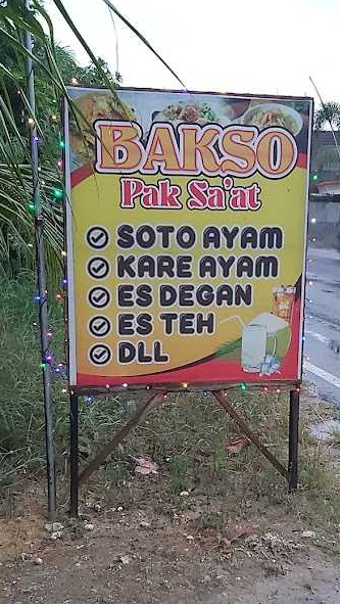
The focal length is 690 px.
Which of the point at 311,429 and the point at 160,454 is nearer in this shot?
the point at 160,454

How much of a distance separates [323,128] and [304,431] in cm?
2713

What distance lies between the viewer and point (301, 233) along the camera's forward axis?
346 cm

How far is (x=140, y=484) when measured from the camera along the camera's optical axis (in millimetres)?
3716

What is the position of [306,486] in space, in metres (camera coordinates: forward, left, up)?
(3.71, -0.76, -1.03)

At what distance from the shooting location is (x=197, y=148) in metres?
3.25

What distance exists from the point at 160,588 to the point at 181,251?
1.54m

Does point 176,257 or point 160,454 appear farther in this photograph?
point 160,454

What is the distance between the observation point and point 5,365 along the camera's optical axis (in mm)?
4672

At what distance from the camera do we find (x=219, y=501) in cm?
353

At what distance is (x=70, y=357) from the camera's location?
129 inches

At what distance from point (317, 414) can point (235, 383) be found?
6.84 feet

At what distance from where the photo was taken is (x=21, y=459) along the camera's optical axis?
3.77m

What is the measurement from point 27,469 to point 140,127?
1.93 metres

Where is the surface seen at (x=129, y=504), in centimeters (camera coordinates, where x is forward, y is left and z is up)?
(351, 21, -105)

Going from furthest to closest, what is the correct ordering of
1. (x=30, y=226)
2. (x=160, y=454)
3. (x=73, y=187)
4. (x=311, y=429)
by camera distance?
(x=311, y=429) > (x=160, y=454) > (x=73, y=187) > (x=30, y=226)

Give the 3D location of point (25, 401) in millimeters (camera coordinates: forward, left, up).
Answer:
(4072, 859, -589)

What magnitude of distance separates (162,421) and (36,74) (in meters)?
2.19

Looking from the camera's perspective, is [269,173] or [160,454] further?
[160,454]

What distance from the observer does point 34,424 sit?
4.01m

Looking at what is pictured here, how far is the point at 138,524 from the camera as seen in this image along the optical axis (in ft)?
10.9

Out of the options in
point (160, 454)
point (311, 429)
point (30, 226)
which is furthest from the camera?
point (311, 429)

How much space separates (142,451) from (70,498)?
765mm
